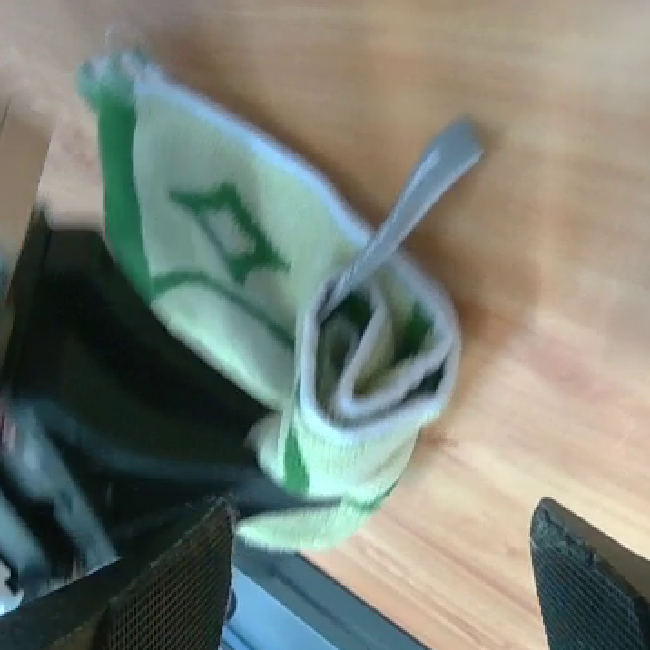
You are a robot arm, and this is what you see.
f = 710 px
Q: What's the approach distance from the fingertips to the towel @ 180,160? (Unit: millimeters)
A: around 126 mm
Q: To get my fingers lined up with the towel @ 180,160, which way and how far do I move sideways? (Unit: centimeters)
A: 6 cm to the left
